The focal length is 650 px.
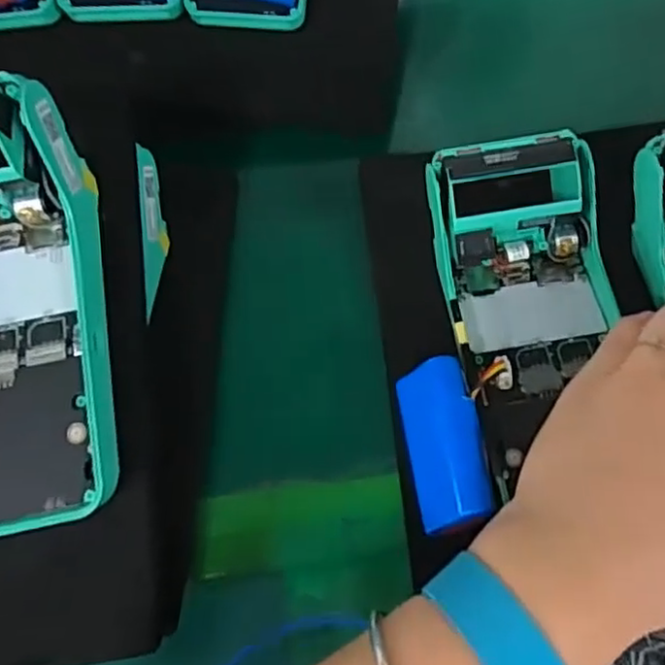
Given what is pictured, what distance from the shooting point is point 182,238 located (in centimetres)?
37.0

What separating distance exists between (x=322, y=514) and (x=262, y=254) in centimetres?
15.0

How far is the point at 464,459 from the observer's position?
0.884 ft

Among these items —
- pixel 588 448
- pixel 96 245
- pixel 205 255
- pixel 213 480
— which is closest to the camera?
pixel 588 448

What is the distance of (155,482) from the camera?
29.3cm

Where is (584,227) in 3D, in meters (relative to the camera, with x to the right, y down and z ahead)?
(0.121, -0.050, 0.301)

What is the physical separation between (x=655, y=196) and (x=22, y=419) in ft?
0.985

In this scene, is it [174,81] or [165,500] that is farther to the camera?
[174,81]

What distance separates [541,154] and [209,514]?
0.727 feet

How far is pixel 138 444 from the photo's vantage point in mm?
294

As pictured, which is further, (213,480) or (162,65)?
(162,65)

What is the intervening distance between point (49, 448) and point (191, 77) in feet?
0.760

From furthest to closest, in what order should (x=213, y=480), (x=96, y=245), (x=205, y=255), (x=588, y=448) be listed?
(x=205, y=255), (x=213, y=480), (x=96, y=245), (x=588, y=448)

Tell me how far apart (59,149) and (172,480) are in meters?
0.148

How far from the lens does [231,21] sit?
39.2 centimetres

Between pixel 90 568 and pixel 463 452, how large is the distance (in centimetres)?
16.9

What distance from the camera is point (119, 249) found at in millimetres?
302

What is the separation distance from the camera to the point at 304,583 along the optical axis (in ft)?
0.977

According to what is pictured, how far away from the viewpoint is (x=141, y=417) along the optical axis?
11.72 inches

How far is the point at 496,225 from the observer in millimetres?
294

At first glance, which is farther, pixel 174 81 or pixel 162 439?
pixel 174 81

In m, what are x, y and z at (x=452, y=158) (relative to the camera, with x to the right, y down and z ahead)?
(0.055, -0.080, 0.289)

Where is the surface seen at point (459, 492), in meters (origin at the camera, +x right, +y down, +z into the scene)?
(0.051, 0.062, 0.265)
